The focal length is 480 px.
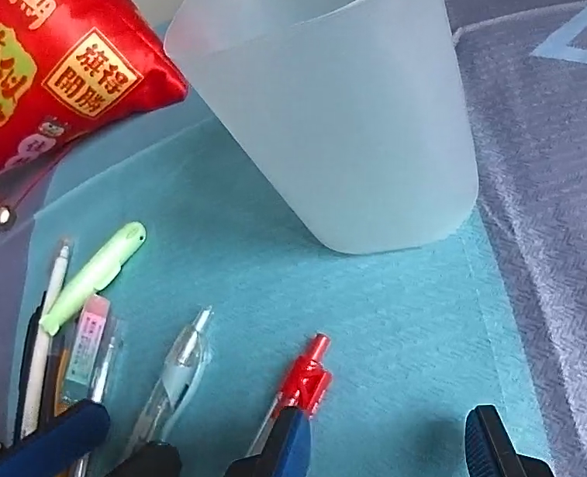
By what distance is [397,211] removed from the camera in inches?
5.59

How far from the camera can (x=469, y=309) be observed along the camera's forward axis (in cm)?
13.9

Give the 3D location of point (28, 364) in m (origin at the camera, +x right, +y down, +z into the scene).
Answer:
(-0.138, 0.058, 0.211)

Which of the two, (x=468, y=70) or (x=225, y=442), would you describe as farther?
(x=468, y=70)

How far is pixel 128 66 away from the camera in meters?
0.258

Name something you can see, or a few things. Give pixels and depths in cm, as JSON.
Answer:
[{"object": "red pen", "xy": [306, 378], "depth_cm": 14.6}]

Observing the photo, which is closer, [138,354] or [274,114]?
[274,114]

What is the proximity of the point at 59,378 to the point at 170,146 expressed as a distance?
0.132 metres

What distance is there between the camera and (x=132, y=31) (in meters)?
0.259

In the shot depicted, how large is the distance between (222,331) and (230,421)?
35 mm

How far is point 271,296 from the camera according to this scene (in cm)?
17.4

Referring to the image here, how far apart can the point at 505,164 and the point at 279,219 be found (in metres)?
0.090

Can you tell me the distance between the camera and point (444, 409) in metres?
0.126

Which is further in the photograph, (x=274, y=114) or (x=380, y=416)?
(x=380, y=416)

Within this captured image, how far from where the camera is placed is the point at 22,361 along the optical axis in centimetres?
21.8

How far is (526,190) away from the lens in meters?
0.151

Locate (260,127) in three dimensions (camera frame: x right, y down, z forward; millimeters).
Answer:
(-9, -28, 119)

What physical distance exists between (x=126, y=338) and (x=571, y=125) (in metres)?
0.202
